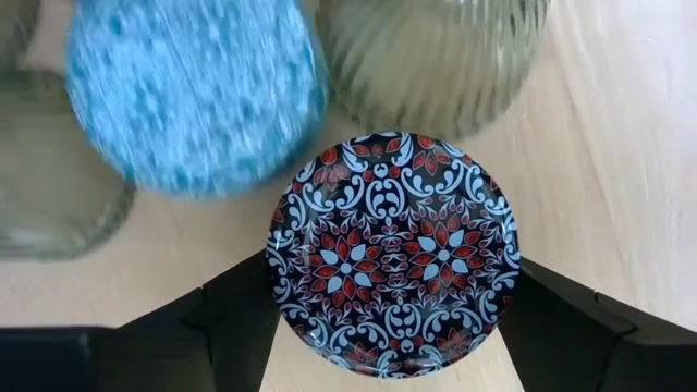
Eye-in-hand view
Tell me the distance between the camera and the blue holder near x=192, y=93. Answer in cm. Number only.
8.7

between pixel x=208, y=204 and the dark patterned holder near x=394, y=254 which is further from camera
pixel x=208, y=204

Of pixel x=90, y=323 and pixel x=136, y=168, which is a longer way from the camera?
pixel x=90, y=323

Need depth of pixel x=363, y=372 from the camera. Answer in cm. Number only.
8.7

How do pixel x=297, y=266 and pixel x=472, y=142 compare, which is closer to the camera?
pixel x=297, y=266

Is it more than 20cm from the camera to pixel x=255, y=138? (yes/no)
No

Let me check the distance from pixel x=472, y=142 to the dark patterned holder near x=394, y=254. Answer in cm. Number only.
6.0

